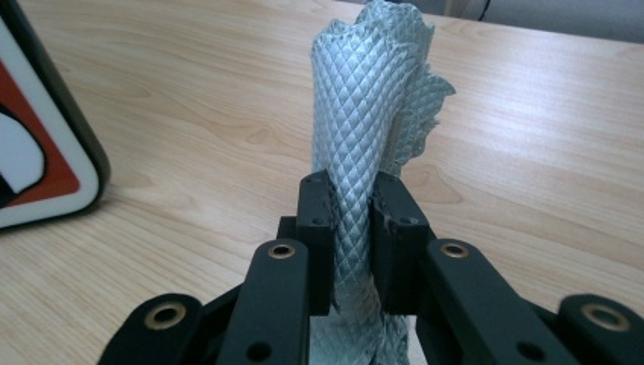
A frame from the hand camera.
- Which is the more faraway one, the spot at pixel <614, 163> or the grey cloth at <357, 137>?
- The spot at pixel <614, 163>.
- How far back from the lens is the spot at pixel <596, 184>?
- 164mm.
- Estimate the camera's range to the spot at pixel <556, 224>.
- 153mm.
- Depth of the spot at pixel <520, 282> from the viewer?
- 139mm.
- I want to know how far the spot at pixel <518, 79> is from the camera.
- 221mm.
